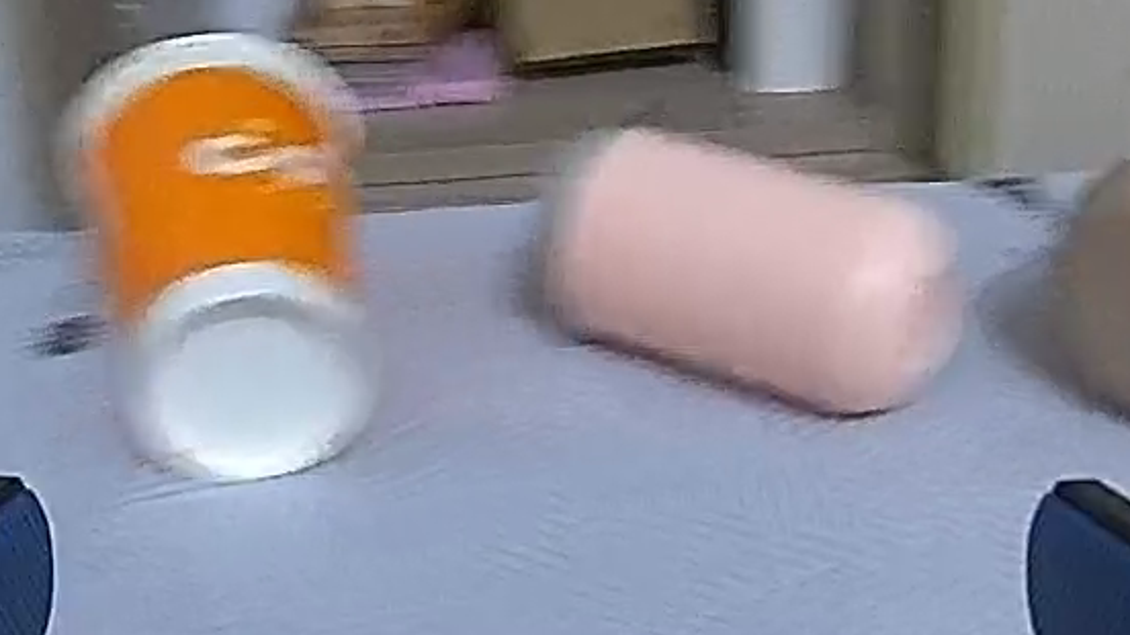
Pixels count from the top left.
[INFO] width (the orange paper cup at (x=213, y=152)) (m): 0.071
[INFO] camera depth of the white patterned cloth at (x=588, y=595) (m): 0.349
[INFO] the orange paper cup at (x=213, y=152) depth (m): 0.431
